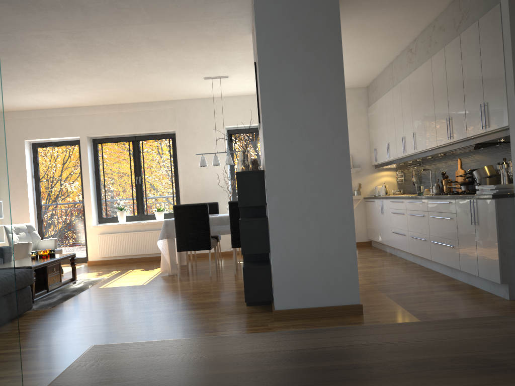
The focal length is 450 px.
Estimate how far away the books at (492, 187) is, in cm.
381.7
